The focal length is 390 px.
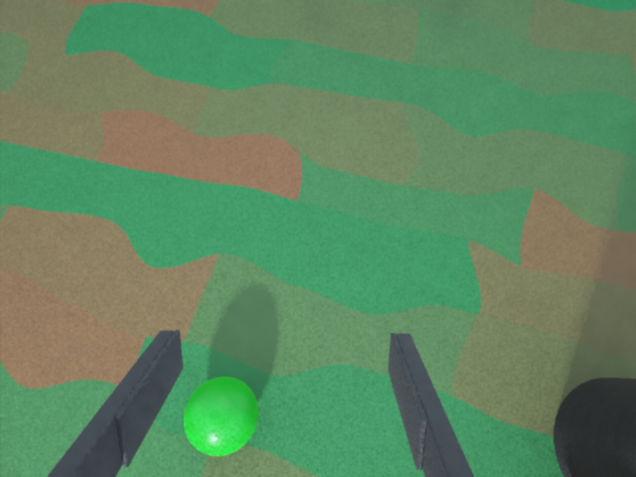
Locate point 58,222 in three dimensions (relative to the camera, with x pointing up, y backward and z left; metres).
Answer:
(0.011, -0.274, 0.181)

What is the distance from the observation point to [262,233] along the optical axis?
0.270 m

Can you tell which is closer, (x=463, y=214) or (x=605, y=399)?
(x=605, y=399)

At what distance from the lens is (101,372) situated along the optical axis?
0.243 metres

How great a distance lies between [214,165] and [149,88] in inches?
3.44

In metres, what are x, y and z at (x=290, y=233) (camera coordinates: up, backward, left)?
(0.004, -0.269, 0.019)

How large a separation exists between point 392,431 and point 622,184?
23.4 cm

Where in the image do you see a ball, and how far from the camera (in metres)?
[221, 415], 0.199 metres

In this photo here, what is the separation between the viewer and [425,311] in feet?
0.828

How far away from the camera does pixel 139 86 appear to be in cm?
30.8

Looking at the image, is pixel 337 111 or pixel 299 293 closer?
pixel 299 293

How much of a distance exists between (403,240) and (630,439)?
0.494ft

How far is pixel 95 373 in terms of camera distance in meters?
0.243

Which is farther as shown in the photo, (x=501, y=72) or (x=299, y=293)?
(x=501, y=72)

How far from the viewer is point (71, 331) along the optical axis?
9.88 inches

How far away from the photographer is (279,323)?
0.824 feet

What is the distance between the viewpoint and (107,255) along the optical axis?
0.266 m

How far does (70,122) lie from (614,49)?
1.411 feet
